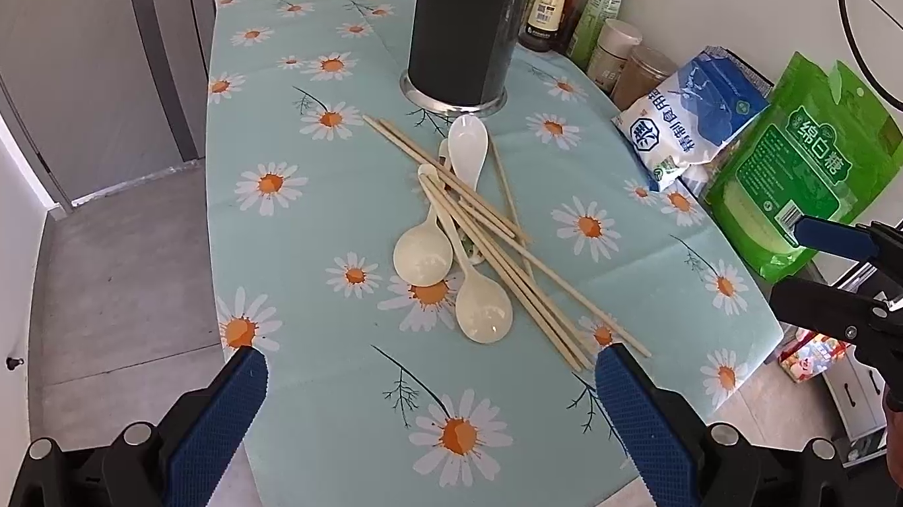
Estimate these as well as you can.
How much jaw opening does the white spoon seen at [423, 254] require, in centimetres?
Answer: 4.3
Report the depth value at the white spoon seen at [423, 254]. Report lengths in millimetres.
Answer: 292
